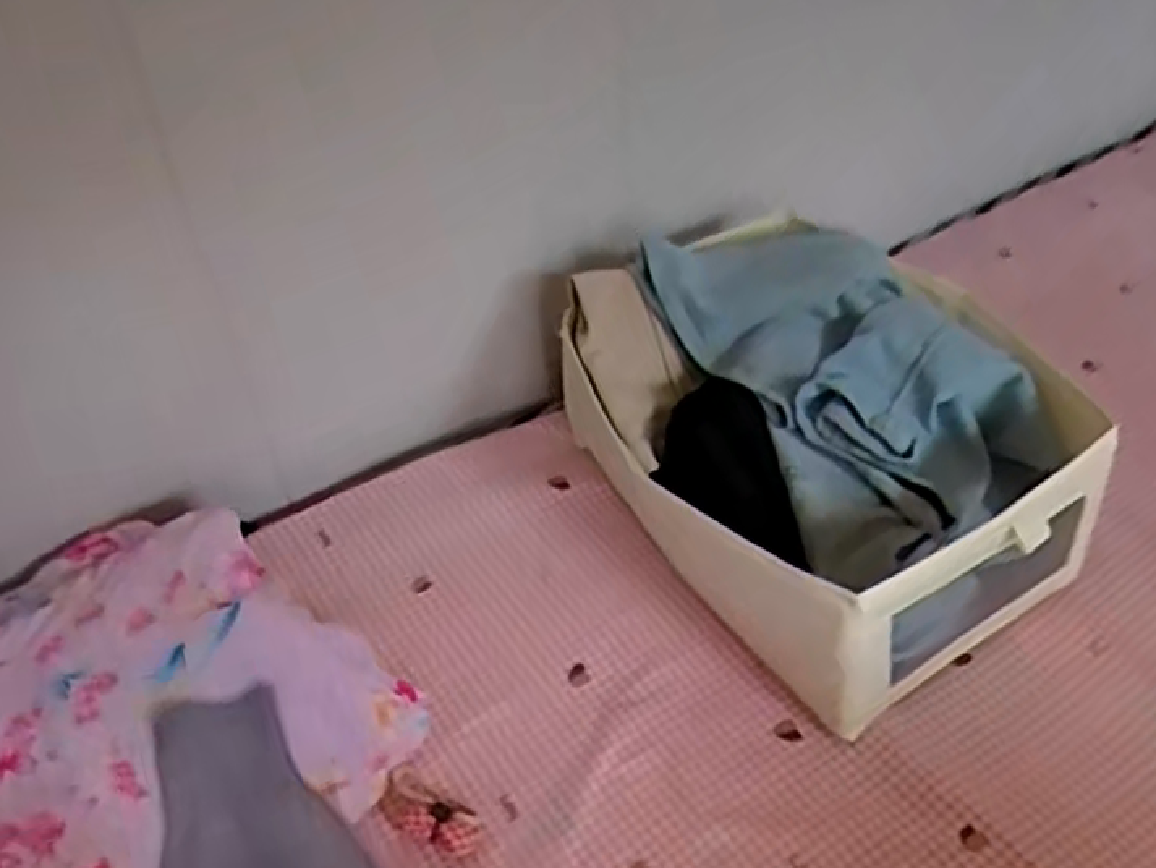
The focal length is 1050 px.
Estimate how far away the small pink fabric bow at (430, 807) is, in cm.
73.3
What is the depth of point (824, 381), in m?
0.824
